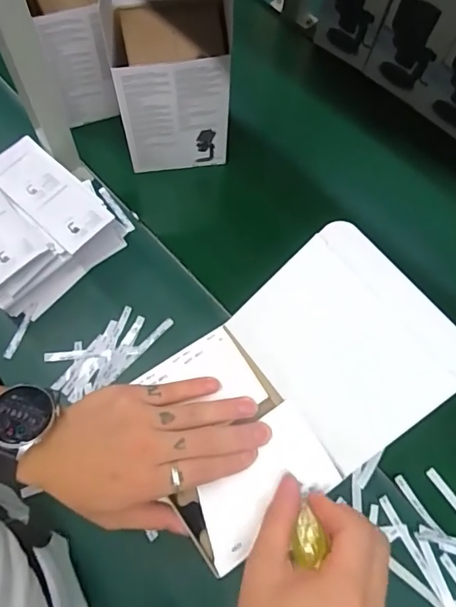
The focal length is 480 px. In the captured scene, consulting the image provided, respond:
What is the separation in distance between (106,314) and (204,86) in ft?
1.08

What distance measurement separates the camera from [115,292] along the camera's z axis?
67.2 cm

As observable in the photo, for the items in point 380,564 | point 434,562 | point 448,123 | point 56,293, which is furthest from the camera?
point 448,123

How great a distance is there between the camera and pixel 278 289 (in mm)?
412

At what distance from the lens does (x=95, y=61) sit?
639 millimetres

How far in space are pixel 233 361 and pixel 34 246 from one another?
13.16 inches

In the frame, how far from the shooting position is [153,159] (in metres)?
0.71

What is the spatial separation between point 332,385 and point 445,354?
88 millimetres

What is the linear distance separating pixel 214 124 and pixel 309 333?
38.9 centimetres

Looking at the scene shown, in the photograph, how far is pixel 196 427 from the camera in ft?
1.27

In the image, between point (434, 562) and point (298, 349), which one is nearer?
point (298, 349)

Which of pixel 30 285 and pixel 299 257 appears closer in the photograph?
pixel 299 257

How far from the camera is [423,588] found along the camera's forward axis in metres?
0.59

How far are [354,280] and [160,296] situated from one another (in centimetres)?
34.8

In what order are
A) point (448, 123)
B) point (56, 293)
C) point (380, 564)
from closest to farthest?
point (380, 564) < point (56, 293) < point (448, 123)

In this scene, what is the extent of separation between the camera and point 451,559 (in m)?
0.61

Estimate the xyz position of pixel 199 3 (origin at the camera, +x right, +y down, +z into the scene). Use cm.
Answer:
(-3.7, -39.6, 57.4)

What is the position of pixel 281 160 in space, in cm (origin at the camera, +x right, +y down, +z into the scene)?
(9.2, -25.2, 81.0)

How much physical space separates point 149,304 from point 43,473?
0.32m

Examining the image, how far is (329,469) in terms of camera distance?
1.317 feet

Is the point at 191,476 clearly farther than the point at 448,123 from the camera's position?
No

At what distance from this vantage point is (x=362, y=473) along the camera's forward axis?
621 mm

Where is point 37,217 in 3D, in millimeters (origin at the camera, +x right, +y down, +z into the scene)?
(-260, -120, 639)
